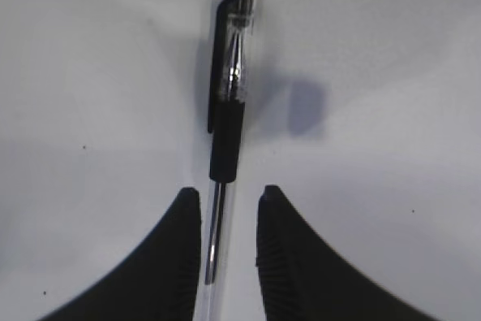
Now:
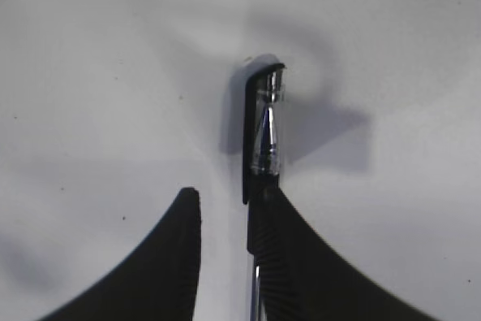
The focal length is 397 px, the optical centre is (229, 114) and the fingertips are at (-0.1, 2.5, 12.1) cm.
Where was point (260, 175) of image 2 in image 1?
[227, 102]
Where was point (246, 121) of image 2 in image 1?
[216, 48]
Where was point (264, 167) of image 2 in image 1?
[230, 92]
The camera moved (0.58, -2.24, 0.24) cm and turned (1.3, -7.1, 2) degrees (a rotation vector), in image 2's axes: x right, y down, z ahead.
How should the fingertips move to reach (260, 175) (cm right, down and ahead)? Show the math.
In image 1: (227, 102)
Lens distortion: small
With the camera's turn undone = (227, 102) rotated by (-1.3, 7.1, -2) degrees = (276, 110)
Parallax in y = 110 - 175 = -65 px
Pixels from centre = 110 - 114 = -4 px
Depth = (focal length · move down - pixels from centre · move ahead) / parallax = (397 · (-2.24) - (-4) · 0.24) / (-65) = (-889.28 - (-0.96)) / (-65) = -888.32 / (-65) = 13.7 cm
Right of the camera = (x - centre x) · depth / focal length = (260 - 229) · 13.7 / 397 = 1.1 cm
Down from the camera = (y - centre y) · depth / focal length = (175 - 114) · 13.7 / 397 = 2.1 cm
Offset = (right, down, depth) - fingertips = (1.1, 2.1, 13.7) - (-0.1, 2.5, 12.1) = (1.2, -0.4, 1.6) cm
Between the fingers? no
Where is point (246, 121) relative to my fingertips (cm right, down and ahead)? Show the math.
In image 1: (216, 48)
Lens distortion: small
With the camera's turn undone = (216, 48) rotated by (-1.3, 7.1, -2) degrees = (263, 57)
Parallax in y = 57 - 121 = -64 px
Pixels from centre = 57 - 114 = -57 px
Depth = (focal length · move down - pixels from centre · move ahead) / parallax = (397 · (-2.24) - (-57) · 0.24) / (-64) = (-889.28 - (-13.68)) / (-64) = -875.6 / (-64) = 13.7 cm
Right of the camera = (x - centre x) · depth / focal length = (246 - 229) · 13.7 / 397 = 0.6 cm
Down from the camera = (y - centre y) · depth / focal length = (121 - 114) · 13.7 / 397 = 0.2 cm
Offset = (right, down, depth) - fingertips = (0.6, 0.2, 13.7) - (-0.1, 2.5, 12.1) = (0.7, -2.3, 1.6) cm
Between the fingers? no
